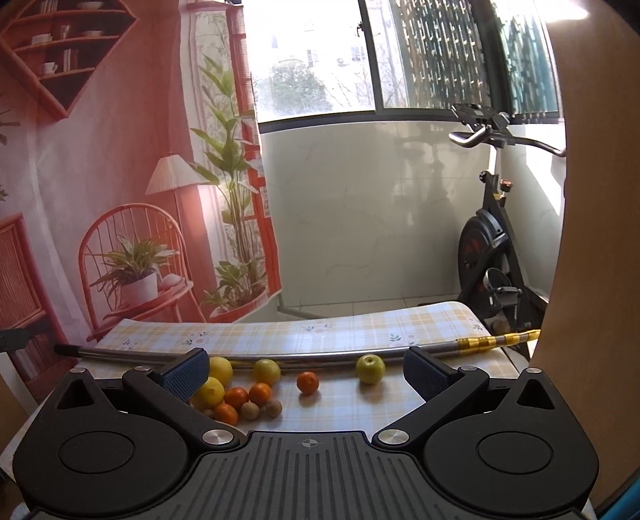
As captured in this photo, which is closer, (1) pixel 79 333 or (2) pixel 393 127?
(1) pixel 79 333

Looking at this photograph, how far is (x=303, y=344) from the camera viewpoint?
58.6 cm

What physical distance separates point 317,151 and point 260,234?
19.74 inches

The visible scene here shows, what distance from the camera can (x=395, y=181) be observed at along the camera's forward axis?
141.0cm

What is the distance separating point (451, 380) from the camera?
0.280 ft

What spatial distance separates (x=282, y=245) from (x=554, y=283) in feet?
4.38

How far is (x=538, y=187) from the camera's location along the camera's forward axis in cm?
96.2

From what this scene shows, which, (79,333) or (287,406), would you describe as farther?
(79,333)

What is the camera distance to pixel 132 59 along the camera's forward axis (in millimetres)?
666

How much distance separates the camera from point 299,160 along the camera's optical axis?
1402 millimetres

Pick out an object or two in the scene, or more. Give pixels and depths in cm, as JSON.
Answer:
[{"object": "metal pole", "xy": [320, 355], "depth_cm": 49.9}, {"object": "green apple", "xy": [370, 368], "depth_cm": 43.8}]

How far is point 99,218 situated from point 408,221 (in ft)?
4.53

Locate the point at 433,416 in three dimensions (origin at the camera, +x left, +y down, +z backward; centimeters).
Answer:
(-3.2, 3.4, -6.4)

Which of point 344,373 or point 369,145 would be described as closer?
point 344,373

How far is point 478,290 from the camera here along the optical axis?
116.7 centimetres

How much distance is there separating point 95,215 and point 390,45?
1670 mm

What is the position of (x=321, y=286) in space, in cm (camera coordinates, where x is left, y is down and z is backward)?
(-8.4, 3.5, -164.1)

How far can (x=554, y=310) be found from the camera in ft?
1.11
